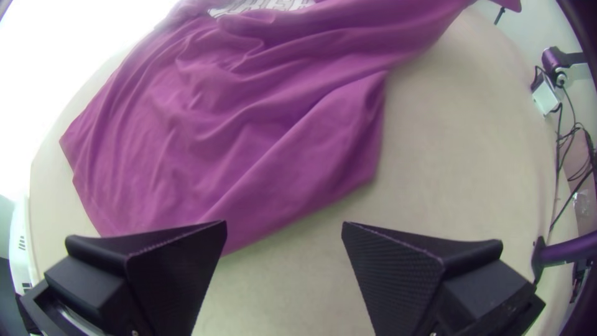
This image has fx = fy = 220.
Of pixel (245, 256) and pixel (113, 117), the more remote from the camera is pixel (113, 117).
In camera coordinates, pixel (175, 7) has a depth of 25.0 cm.
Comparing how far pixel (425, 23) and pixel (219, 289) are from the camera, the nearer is pixel (219, 289).
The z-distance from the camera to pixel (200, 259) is 8.0 cm.
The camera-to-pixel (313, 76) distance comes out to 18.5 cm.
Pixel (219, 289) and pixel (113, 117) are 24.2 cm apart.
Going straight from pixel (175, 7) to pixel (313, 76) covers 29.5 cm.
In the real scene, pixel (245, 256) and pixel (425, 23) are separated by 31.2 cm, point to point.
